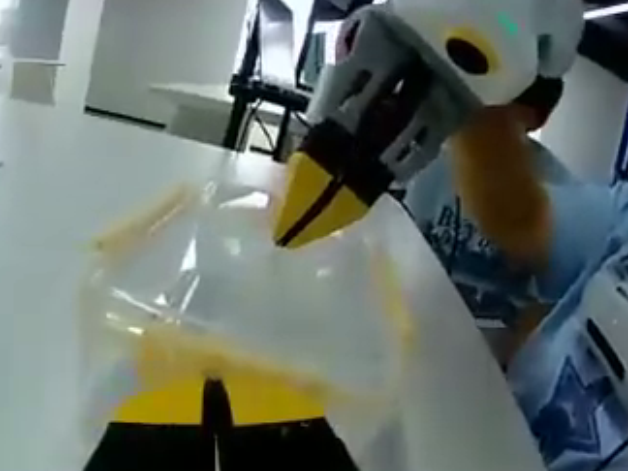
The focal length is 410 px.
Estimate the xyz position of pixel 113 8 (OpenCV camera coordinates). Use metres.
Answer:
(-2.304, -2.737, 3.935)

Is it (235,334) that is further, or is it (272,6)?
(272,6)

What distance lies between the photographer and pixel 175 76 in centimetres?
427.5

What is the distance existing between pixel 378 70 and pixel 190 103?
2.029 meters

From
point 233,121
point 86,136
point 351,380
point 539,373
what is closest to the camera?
point 351,380

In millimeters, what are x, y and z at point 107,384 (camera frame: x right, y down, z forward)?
(-102, 81, 184)

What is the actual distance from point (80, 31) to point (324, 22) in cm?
317.9

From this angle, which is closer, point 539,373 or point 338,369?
point 338,369

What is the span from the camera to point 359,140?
0.695 ft

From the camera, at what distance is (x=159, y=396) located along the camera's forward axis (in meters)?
0.093

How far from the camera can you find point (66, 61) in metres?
3.306

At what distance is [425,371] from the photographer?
0.289m

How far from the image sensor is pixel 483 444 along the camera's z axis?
0.737ft

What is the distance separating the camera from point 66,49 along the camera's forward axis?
3255 millimetres

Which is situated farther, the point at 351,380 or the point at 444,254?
the point at 444,254

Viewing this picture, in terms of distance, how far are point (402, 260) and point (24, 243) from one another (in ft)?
1.332

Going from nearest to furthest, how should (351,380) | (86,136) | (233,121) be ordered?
(351,380) → (86,136) → (233,121)

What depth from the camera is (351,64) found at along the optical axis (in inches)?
7.98

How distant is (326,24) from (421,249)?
150.5 cm

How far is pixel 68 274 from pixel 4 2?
5424 mm

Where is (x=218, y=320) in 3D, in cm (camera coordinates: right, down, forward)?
(-6.4, 5.9, 27.3)

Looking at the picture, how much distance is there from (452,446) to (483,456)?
24mm

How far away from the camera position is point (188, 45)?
4.175 m
